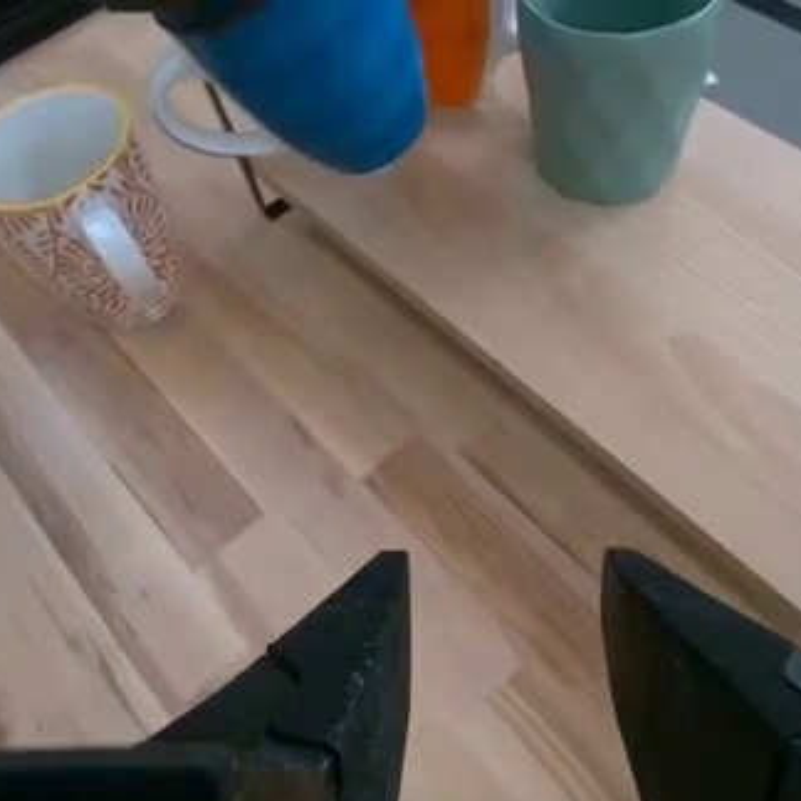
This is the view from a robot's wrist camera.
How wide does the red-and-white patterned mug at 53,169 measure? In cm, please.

About 7 cm.

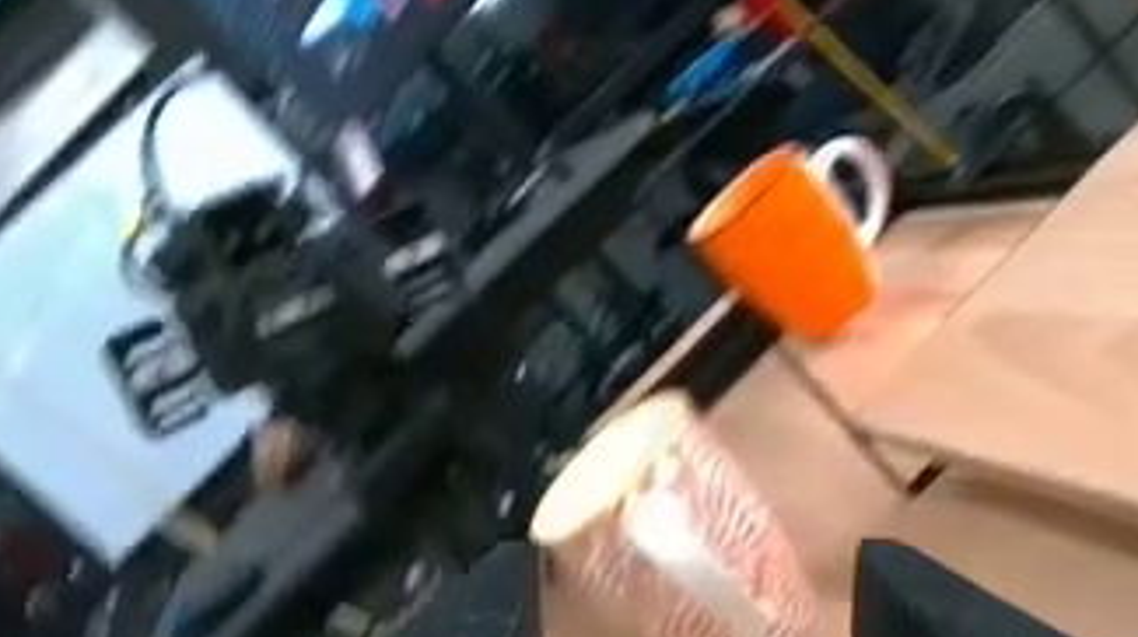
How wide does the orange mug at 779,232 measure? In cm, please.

About 13 cm.

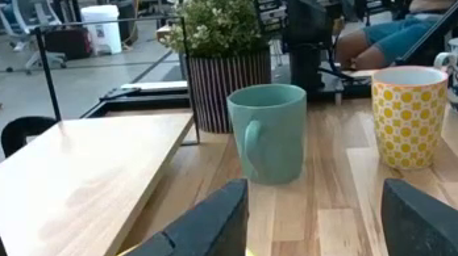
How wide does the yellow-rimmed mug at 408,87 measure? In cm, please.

About 8 cm.

